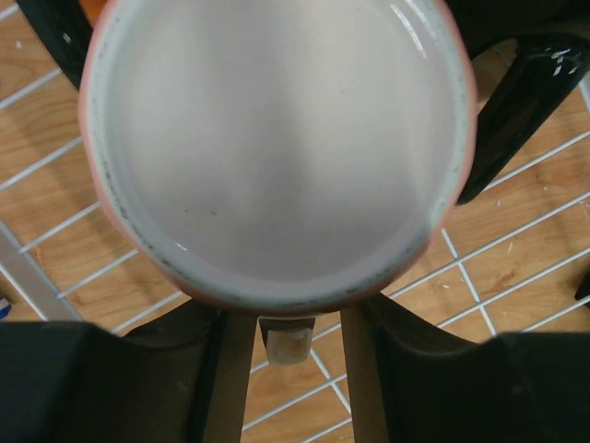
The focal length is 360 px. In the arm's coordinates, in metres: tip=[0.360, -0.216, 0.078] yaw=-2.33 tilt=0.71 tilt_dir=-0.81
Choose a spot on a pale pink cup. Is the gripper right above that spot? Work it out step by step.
Pale pink cup: at (277, 138)
Spot straight below the gripper: (295, 238)
Error right in the image ≈ -0.007 m
Error up in the image ≈ 0.048 m
Image right, in the arm's axes = (cos(yaw), sin(yaw)) = (cos(-2.33), sin(-2.33)) = (-0.688, -0.725)
Image up, in the arm's axes = (-sin(yaw), cos(yaw)) = (0.725, -0.688)
Move = error right * image right + error up * image up = -0.007 * (-0.688, -0.725) + 0.048 * (0.725, -0.688) = (0.040, -0.028) m
Target = tip + move = (0.360, -0.216) + (0.040, -0.028) = (0.400, -0.244) m
Length of the move = sqrt(0.040^2 + (-0.028)^2) = 0.049 m
Lined up (within 0.02 m)? 0.049 >= 0.02, so no
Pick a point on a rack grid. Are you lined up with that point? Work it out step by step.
Rack grid: at (516, 240)
Spot straight below the gripper: (295, 238)
Error right in the image ≈ 0.135 m
Error up in the image ≈ 0.000 m
Image right, in the arm's axes = (cos(yaw), sin(yaw)) = (cos(-2.33), sin(-2.33)) = (-0.688, -0.725)
Image up, in the arm's axes = (-sin(yaw), cos(yaw)) = (0.725, -0.688)
Move = error right * image right + error up * image up = 0.135 * (-0.688, -0.725) + 0.000 * (0.725, -0.688) = (-0.093, -0.098) m
Target = tip + move = (0.360, -0.216) + (-0.093, -0.098) = (0.267, -0.314) m
Length of the move = sqrt((-0.093)^2 + (-0.098)^2) = 0.135 m
Lined up (within 0.02 m)? 0.135 >= 0.02, so no
